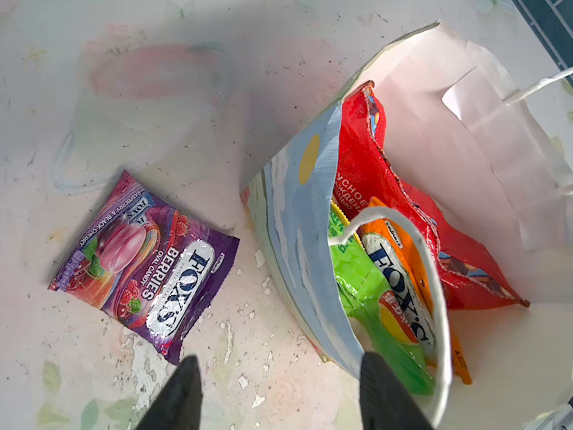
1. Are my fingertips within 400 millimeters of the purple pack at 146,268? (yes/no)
Yes.
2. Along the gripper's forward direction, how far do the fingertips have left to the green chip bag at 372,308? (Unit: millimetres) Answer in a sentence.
The along-axis distance from the fingertips to the green chip bag at 372,308 works out to 133 millimeters.
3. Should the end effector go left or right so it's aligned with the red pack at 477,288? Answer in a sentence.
Horizontally, the red pack at 477,288 is offset from the gripper to the right.
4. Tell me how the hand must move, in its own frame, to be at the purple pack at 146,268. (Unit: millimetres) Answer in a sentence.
The hand-frame displacement from the fingertips to the purple pack at 146,268 is 135 millimeters to the left, 170 millimeters down and 228 millimeters forward.
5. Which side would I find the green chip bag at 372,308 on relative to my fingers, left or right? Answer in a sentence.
Relative to the gripper, the green chip bag at 372,308 is on the right.
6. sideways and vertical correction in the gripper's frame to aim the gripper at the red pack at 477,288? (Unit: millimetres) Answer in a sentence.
In the gripper's frame, pointing the fingers straight at the red pack at 477,288 calls for a shift of 151 millimeters to the right and 108 millimeters down.
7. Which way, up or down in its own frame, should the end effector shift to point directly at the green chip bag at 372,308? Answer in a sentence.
In the gripper's frame, pointing straight at the green chip bag at 372,308 requires the gripper to move down.
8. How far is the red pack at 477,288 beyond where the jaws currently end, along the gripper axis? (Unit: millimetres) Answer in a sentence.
For the fingertips to be even with the red pack at 477,288, the arm must advance 135 millimeters.
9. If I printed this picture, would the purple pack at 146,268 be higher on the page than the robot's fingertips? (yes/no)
Yes.
